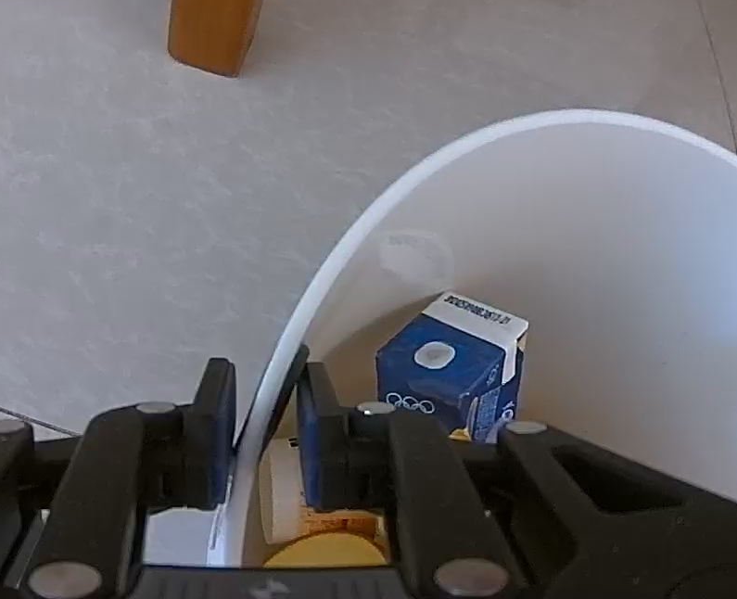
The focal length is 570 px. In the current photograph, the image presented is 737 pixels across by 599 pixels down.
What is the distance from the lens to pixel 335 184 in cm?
38.2

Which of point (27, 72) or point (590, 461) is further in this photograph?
point (27, 72)

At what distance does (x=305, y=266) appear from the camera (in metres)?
0.360

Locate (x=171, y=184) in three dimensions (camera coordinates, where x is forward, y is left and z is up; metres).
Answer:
(0.352, 0.123, 0.071)

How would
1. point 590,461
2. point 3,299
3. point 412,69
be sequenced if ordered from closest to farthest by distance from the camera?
point 590,461
point 3,299
point 412,69

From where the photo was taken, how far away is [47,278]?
1.030 feet

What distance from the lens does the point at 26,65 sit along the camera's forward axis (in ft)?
1.139

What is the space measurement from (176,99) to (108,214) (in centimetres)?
9.6

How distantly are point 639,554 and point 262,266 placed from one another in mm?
307

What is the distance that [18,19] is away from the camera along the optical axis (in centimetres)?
35.5

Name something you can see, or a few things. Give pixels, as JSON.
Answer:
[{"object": "blue carton", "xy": [449, 365]}, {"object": "white trash bin", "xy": [694, 222]}]

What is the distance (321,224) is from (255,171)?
5.5 cm

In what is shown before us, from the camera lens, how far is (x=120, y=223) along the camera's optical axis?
33.6 centimetres

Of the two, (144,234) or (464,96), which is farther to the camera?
(464,96)

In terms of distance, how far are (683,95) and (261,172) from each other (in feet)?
1.426

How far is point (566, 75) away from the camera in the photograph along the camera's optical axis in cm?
47.4

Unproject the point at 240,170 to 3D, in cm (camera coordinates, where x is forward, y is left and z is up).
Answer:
(36.8, 8.2, 8.3)

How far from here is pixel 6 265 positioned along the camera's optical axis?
308 millimetres
